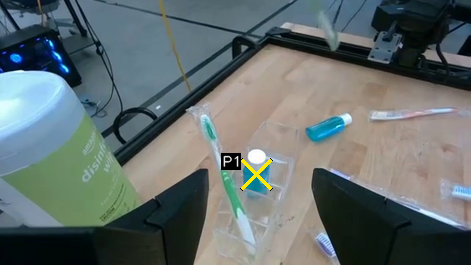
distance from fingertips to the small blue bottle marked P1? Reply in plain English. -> The Euclidean distance from the gripper fingertips to the small blue bottle marked P1 is 21.7 centimeters.
